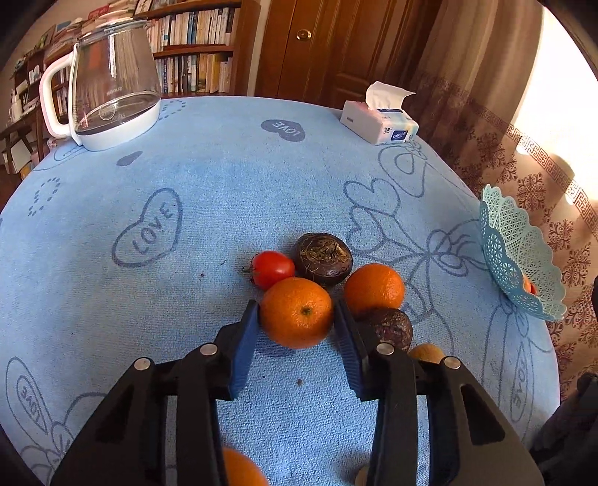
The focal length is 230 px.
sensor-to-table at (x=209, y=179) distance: 0.204 m
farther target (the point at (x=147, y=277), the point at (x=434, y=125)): the point at (x=434, y=125)
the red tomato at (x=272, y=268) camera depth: 0.137 m
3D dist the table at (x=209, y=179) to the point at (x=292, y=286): 0.146 m
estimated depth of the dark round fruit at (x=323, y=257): 0.150 m
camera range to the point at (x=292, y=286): 0.117 m
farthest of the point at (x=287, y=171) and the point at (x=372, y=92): the point at (x=372, y=92)
